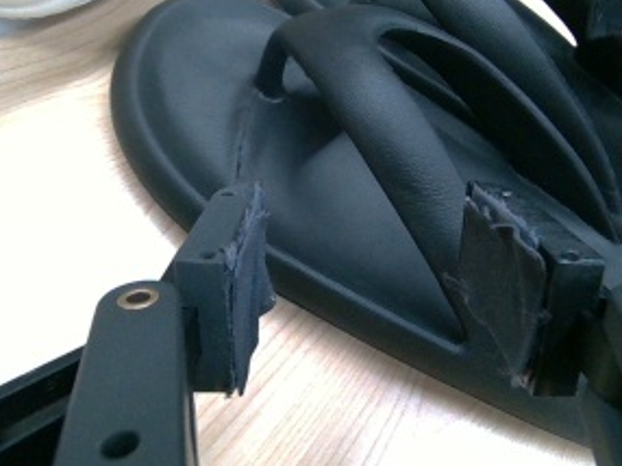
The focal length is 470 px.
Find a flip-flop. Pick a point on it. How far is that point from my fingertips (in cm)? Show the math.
Where the fingertips would meet: pixel (359, 219), depth ≈ 11.2 cm
Flip-flop: pixel (262, 96), depth ≈ 19.2 cm
Forward = object depth − fingertip depth = 19.2 − 11.2 = 8.0 cm
Right of the fingertips ≈ -3.2 cm
Down from the fingertips ≈ -4.8 cm
Straight-line distance = √(forward² + right² + down²) = √(8.0² + (-3.2)² + (-4.8)²) = 9.9 cm
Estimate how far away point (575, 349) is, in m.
0.079
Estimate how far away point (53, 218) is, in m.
0.162
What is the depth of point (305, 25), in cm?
16.5
